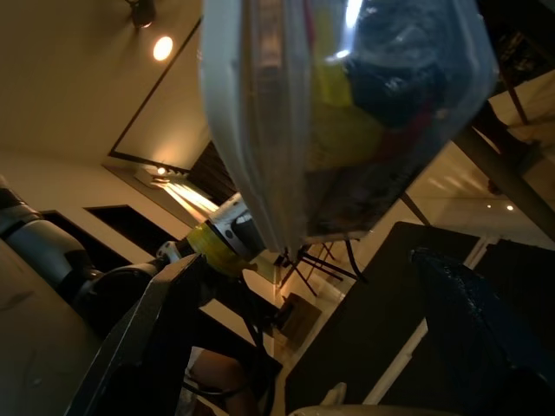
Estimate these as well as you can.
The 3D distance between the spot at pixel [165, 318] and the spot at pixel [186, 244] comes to 0.251 m.
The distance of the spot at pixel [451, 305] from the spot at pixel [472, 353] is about 0.013 m.
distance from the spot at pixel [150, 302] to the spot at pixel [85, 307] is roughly 0.269 m
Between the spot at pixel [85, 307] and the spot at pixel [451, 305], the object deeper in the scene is the spot at pixel [85, 307].
